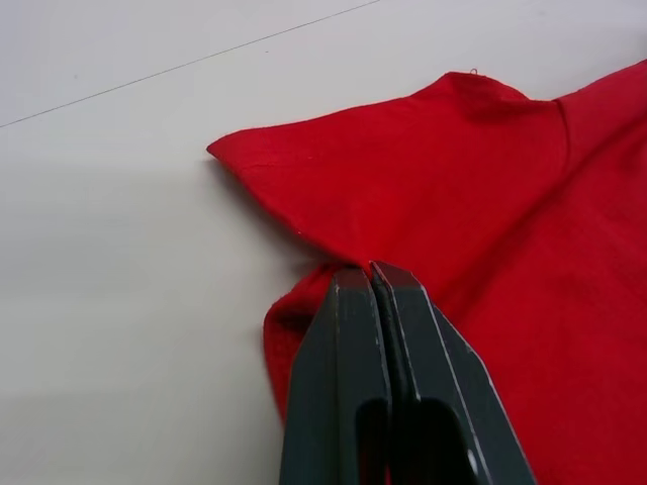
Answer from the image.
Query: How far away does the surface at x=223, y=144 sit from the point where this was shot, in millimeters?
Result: Close to 134 millimeters.
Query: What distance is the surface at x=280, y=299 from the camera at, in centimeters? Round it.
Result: 10 centimeters or so.
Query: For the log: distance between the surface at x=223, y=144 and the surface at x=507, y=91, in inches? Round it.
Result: I'd say 5 inches.
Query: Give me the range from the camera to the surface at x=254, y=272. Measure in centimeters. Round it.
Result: 11 centimeters from the camera.
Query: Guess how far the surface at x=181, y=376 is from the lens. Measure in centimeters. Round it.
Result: Approximately 9 centimeters.
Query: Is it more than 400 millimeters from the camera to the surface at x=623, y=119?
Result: no
